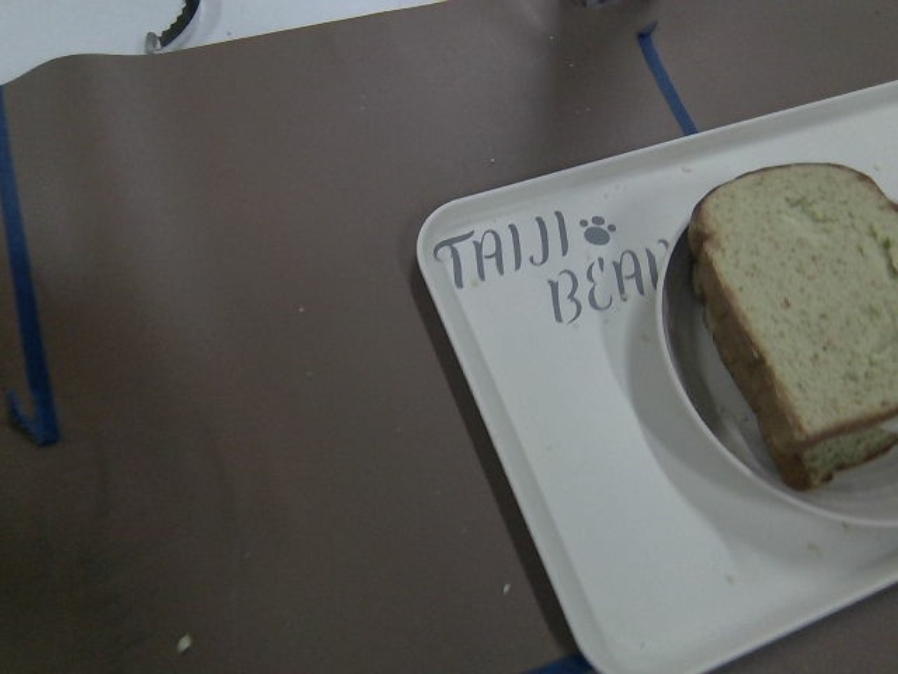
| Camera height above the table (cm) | 32.3 |
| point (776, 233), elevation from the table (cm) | 4.8 |
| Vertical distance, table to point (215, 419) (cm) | 0.0 |
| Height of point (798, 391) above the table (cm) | 4.7 |
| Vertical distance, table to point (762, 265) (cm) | 4.7 |
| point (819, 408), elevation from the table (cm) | 4.9 |
